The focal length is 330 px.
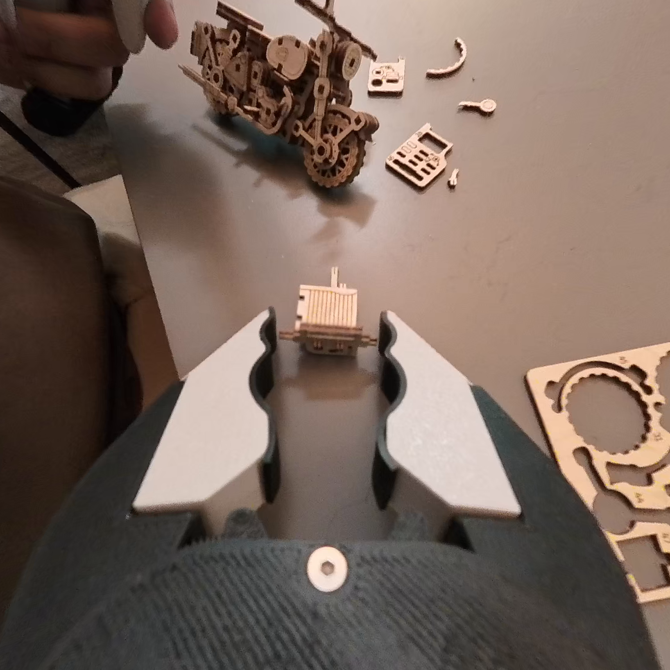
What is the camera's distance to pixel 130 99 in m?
0.22

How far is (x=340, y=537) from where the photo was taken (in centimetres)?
13.5

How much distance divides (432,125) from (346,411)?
175 mm

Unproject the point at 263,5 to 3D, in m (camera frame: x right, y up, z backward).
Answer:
(-0.052, 0.237, -0.242)

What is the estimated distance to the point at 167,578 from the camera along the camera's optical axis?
47 mm

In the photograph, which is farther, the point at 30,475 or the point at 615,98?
the point at 615,98

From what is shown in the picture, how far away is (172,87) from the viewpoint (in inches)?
8.69

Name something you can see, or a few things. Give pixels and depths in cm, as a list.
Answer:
- curved strip [458,65]: 20.9 cm
- cut-out plywood sheet [638,458]: 13.6 cm
- small plate [387,75]: 21.0 cm
- small slatted wooden sub-assembly [328,309]: 14.8 cm
- wooden motorcycle model [285,88]: 16.6 cm

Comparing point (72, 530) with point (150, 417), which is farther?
point (150, 417)

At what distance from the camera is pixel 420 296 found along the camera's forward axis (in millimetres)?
167

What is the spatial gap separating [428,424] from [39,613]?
76 millimetres

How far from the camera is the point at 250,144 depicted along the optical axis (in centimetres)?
20.3

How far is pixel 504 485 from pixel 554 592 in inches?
0.72

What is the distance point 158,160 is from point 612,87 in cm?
27.5

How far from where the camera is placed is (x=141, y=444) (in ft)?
0.24

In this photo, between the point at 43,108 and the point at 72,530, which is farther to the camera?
the point at 43,108

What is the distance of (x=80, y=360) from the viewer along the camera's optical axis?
0.547ft

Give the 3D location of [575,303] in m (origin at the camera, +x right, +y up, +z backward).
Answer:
(0.116, 0.015, -0.161)
